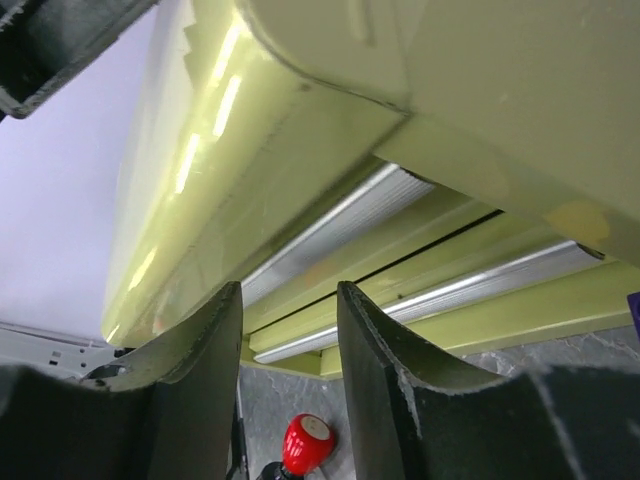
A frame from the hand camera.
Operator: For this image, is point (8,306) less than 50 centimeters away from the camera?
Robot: No.
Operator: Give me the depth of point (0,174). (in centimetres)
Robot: 61.4 centimeters.
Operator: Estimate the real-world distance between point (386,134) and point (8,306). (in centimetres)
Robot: 86.9 centimeters.
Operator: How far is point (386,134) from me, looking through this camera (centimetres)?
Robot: 8.2 centimeters.
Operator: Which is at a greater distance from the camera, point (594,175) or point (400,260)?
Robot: Point (400,260).
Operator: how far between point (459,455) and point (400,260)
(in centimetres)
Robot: 12.6 centimeters.
